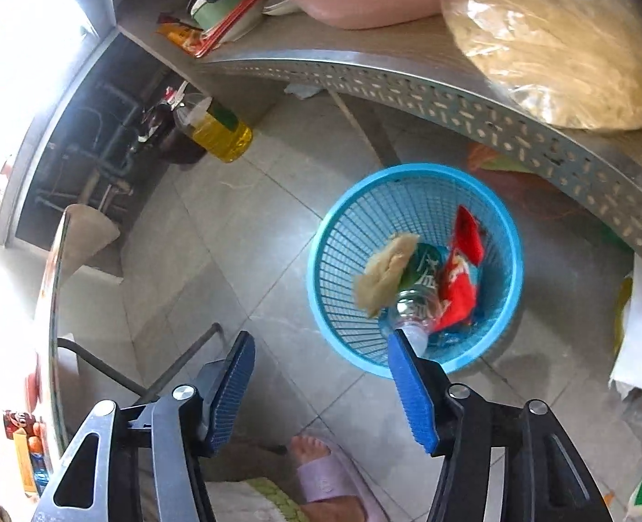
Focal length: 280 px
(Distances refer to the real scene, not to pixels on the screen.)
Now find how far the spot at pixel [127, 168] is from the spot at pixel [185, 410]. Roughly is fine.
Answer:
153 centimetres
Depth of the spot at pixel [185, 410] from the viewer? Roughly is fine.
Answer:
6 centimetres
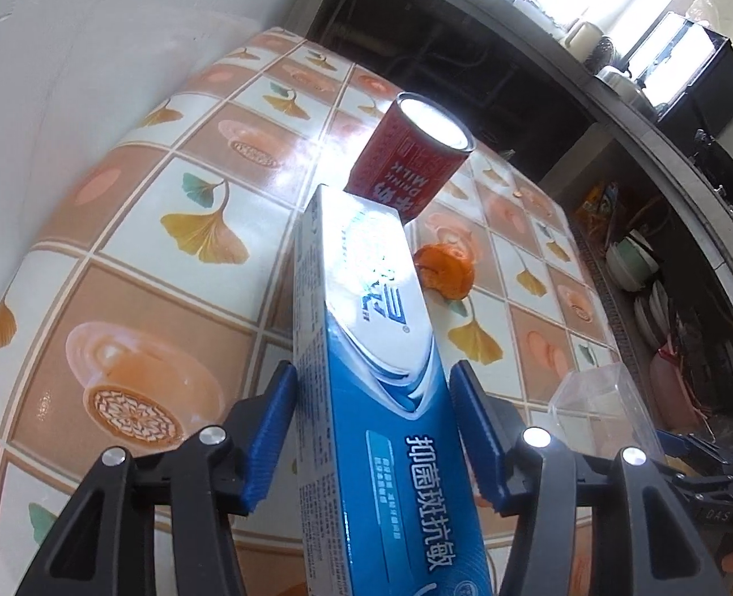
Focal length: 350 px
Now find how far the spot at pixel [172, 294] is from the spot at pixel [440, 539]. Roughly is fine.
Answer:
15 centimetres
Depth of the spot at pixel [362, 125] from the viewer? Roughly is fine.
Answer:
35 centimetres
